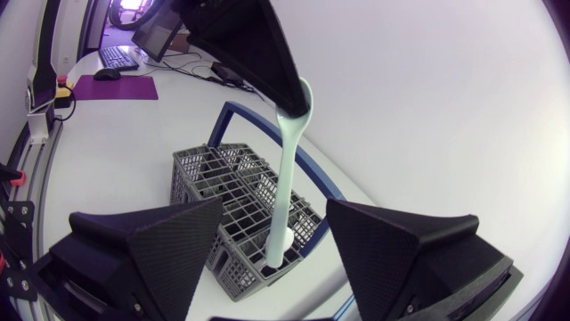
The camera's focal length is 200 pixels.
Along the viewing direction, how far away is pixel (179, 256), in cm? 6.2
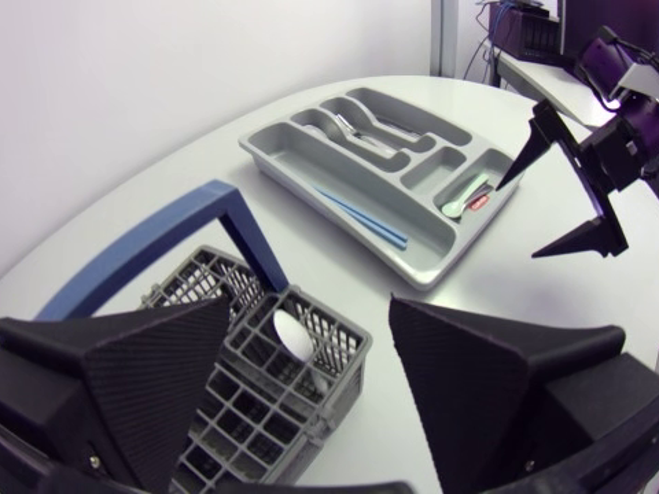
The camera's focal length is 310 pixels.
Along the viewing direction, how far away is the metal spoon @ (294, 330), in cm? 16.7
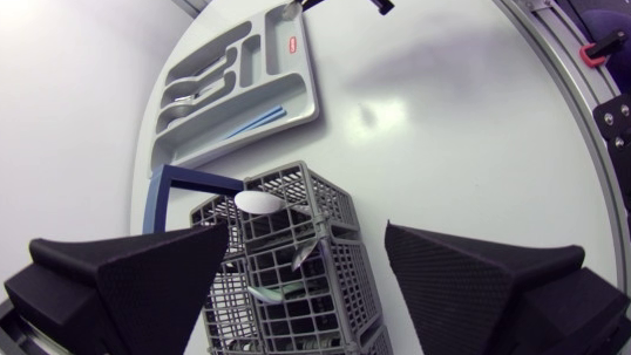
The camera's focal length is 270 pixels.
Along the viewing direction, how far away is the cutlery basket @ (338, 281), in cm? 18.2
